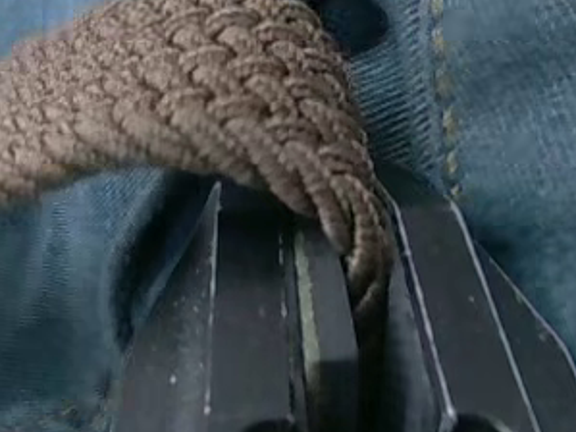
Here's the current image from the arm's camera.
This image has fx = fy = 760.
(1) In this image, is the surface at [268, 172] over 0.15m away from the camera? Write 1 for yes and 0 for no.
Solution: 0
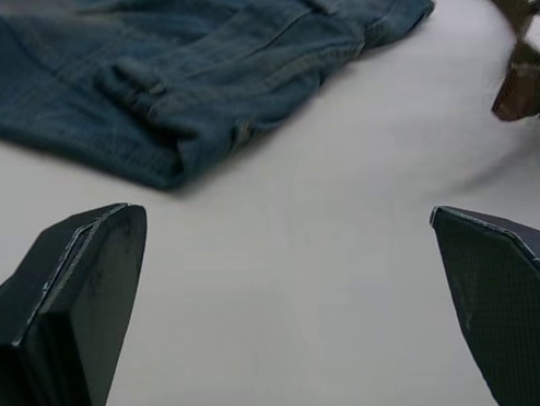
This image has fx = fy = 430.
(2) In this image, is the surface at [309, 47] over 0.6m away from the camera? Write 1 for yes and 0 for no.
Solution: 0
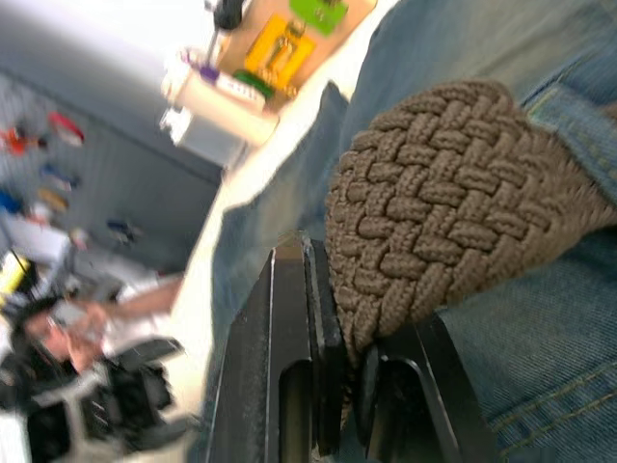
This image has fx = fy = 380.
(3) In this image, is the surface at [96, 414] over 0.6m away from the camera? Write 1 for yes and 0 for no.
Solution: 0
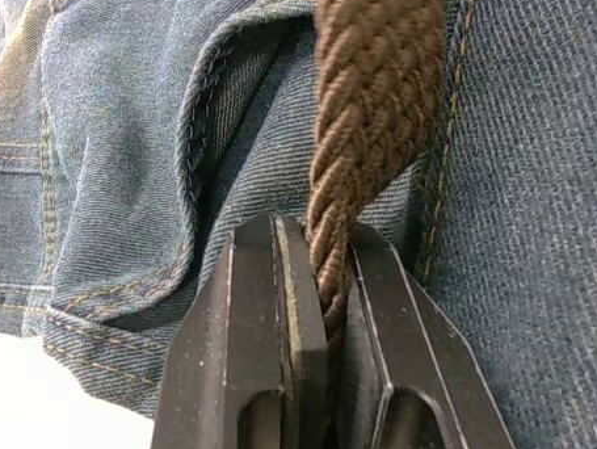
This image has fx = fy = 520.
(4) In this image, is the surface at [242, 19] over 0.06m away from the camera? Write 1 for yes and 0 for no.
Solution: 1
